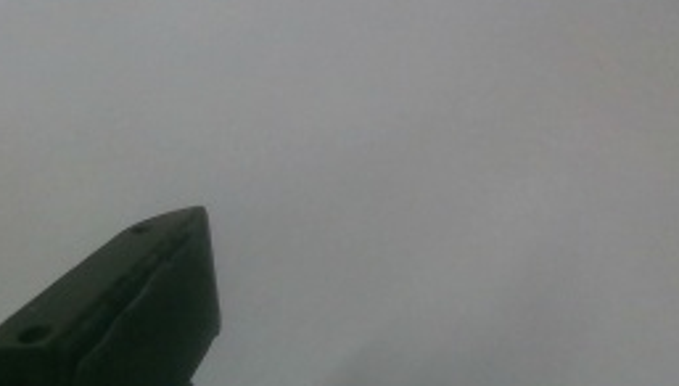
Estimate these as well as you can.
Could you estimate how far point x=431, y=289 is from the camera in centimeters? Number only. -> 15.3
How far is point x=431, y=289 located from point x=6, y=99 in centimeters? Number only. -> 15.9
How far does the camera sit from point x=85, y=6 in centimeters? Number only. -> 24.7
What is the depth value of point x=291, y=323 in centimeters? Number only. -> 14.9
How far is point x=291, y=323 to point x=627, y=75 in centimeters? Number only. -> 15.7
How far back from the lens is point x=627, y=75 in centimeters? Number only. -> 20.8
